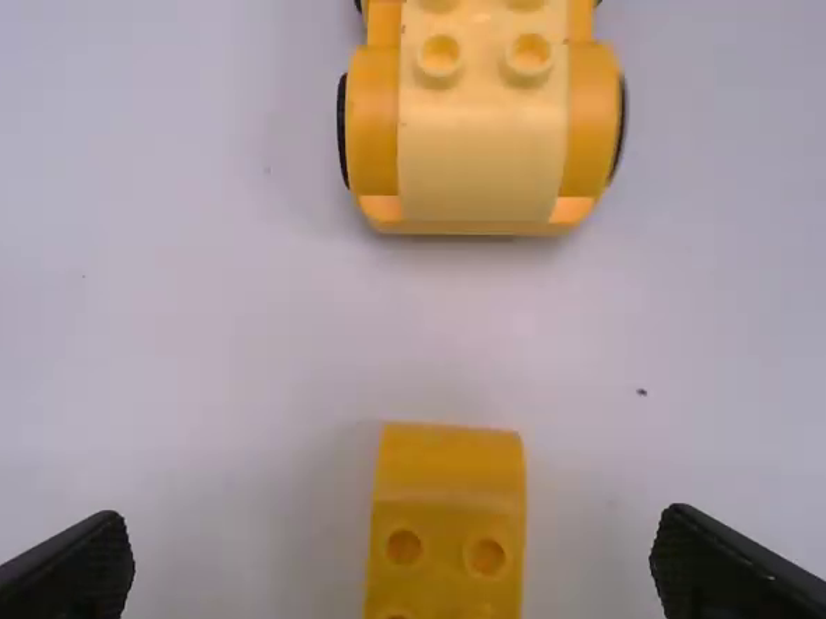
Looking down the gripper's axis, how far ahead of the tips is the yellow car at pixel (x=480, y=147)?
4.0 centimeters
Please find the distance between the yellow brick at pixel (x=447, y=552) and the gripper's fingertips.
1.7 centimeters
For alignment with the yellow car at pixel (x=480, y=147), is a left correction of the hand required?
no
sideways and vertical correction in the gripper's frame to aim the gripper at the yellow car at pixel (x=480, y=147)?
right: 1.7 centimeters, up: 6.0 centimeters
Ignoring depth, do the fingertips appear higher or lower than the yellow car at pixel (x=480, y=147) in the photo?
lower
